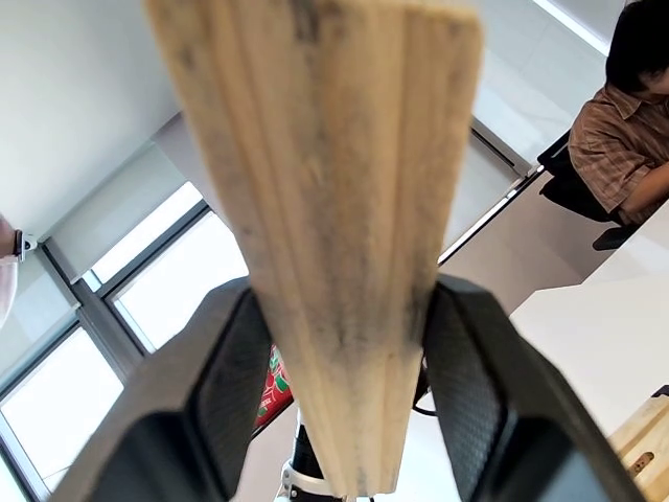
the spot at [314, 286] camera range - 71 millimetres
distance camera to the spot at [394, 90] - 53 millimetres
lens-to-spot at [612, 181] distance - 916 millimetres
camera-to-spot at [411, 173] distance - 61 millimetres
the spot at [300, 459] or the spot at [360, 267] nearer camera - the spot at [360, 267]
point-to-point distance the spot at [612, 181]–the spot at [394, 90] - 1186 millimetres
the spot at [417, 303] camera distance - 78 millimetres
